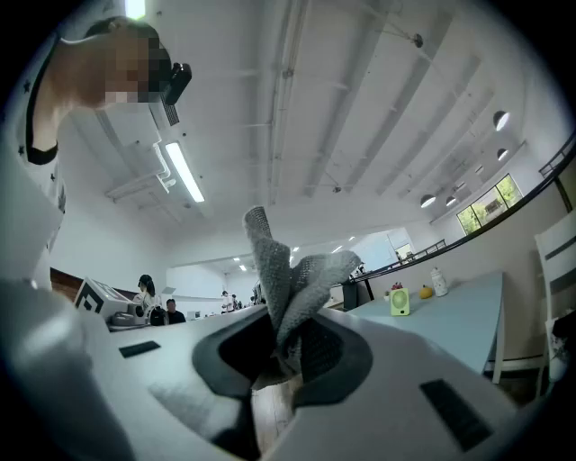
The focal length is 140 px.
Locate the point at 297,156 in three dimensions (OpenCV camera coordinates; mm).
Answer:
(227, -1686, 2649)

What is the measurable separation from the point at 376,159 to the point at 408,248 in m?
3.74

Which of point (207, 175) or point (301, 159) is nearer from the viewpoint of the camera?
point (207, 175)

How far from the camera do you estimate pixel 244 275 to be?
541.4 centimetres

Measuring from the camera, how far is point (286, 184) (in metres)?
3.30

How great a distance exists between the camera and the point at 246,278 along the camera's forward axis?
537.1 centimetres

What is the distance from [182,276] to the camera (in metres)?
3.19

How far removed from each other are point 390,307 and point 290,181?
3.16m

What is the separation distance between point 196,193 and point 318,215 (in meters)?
2.98

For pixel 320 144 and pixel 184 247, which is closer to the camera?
pixel 320 144

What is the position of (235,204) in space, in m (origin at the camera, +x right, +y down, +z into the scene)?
(-1.313, -0.773, 3.291)

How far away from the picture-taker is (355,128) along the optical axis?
2.28 m

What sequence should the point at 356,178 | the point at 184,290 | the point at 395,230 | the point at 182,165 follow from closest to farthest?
the point at 182,165
the point at 184,290
the point at 356,178
the point at 395,230

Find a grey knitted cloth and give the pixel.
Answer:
(290, 275)

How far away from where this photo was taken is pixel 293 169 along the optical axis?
9.670ft

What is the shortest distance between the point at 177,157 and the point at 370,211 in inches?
199.56

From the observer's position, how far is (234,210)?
3427 millimetres

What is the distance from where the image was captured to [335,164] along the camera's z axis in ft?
8.67
